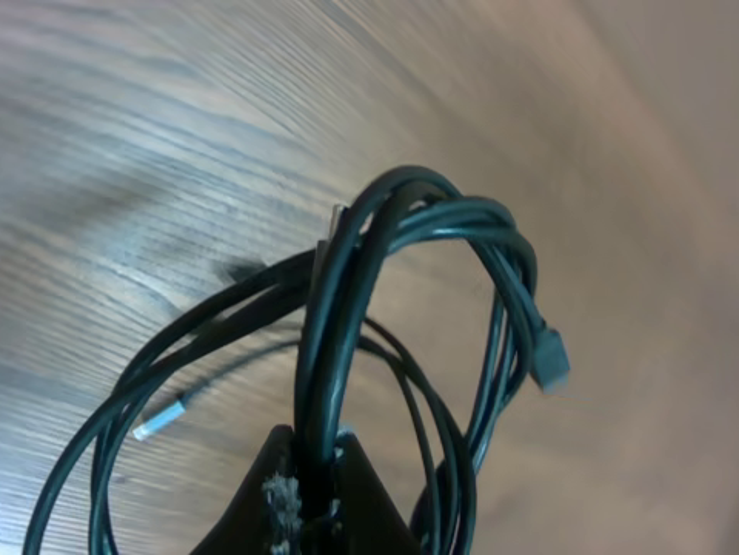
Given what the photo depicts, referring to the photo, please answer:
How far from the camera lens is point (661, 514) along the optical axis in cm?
67.0

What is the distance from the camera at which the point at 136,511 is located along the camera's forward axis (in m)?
0.291

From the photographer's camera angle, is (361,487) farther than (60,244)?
No

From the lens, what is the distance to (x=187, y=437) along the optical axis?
11.96 inches

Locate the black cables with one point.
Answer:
(321,339)

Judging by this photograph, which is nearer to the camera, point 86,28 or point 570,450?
point 86,28

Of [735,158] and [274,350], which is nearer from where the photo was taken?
[274,350]

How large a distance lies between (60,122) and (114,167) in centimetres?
3.4

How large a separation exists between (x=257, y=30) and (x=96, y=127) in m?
0.115

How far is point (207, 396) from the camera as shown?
308 millimetres

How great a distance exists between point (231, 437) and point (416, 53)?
30.0 centimetres

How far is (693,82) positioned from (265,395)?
577mm

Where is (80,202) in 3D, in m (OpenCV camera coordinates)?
(-0.156, -0.040, 0.255)

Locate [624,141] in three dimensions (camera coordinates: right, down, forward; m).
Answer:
(0.255, -0.137, 0.528)

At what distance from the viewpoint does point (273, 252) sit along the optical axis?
1.062ft

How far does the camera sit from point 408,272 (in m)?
0.389

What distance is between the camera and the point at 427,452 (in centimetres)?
41.0

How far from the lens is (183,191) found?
0.937 feet
